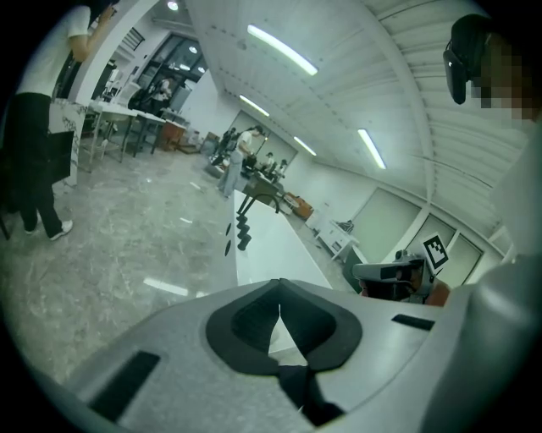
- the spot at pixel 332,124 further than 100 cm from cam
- Yes.
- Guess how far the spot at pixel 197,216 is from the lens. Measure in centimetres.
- That's 152.5 cm.
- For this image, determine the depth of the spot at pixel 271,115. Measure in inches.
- About 166.8 in.
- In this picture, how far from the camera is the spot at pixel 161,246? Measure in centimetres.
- Looks like 87.9 cm.
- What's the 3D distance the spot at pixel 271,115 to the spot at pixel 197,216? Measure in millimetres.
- Estimated: 4884 mm.
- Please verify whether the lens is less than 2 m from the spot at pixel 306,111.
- No.
